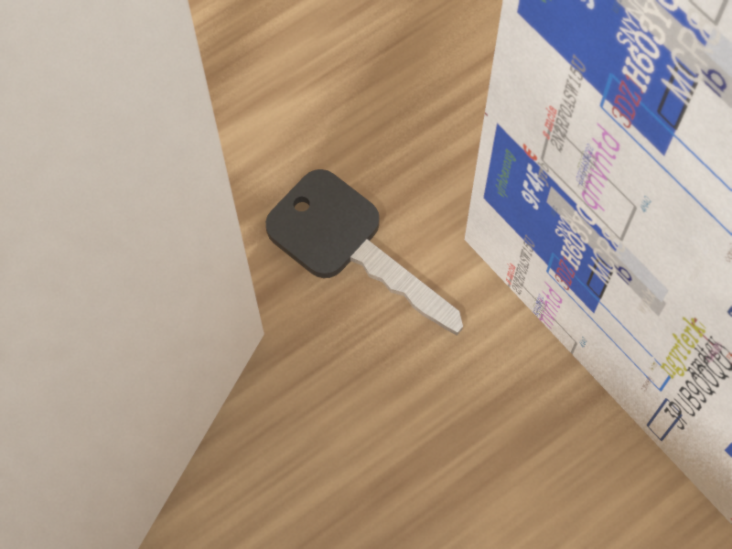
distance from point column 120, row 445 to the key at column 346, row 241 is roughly 4 in
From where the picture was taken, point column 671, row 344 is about 10 in away.
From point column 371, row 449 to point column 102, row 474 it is 3 in.
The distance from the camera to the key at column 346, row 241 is 13 in.
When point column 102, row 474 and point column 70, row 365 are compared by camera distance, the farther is point column 102, row 474.
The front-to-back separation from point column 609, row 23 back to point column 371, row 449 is 4 in.
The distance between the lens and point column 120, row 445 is 10 in.
